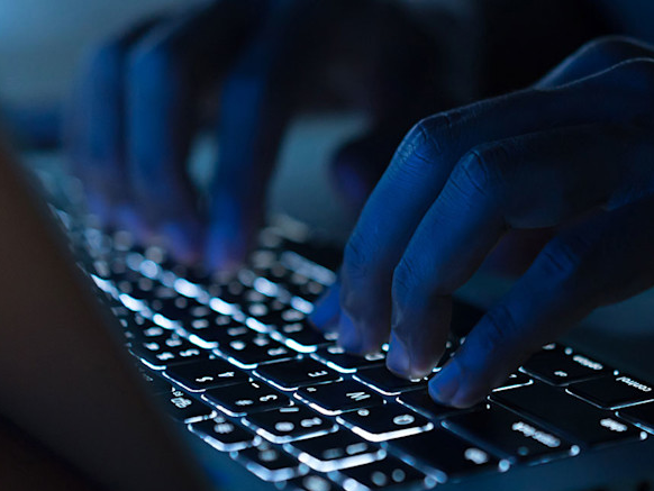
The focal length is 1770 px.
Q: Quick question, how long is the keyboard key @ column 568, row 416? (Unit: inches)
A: About 1.6 inches.
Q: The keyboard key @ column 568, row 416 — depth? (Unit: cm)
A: About 44.6 centimeters.
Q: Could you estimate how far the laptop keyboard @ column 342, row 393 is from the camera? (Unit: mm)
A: About 467 millimeters.
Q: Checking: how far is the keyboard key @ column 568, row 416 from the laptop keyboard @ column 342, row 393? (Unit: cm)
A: About 6.3 centimeters.
